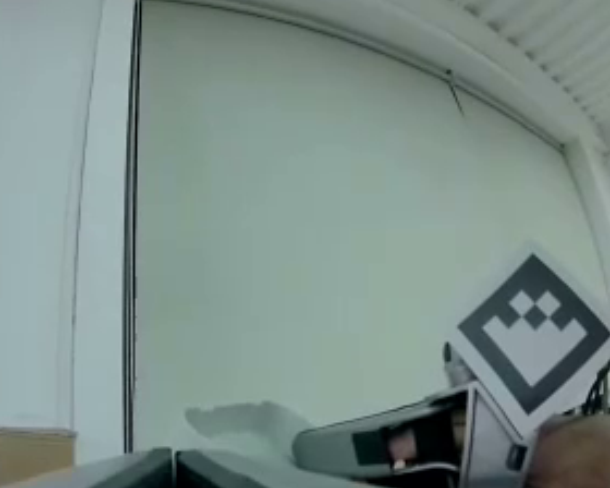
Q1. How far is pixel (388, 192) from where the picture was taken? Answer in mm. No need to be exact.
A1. Around 1355 mm

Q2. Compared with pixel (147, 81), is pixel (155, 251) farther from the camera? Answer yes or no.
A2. No

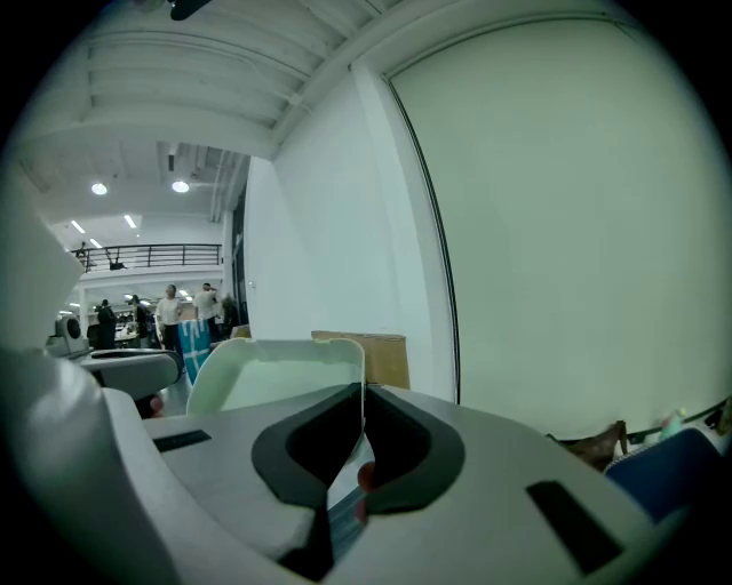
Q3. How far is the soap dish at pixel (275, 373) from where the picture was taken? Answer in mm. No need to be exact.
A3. Around 133 mm

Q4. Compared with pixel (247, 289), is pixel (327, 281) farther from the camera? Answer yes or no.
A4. No

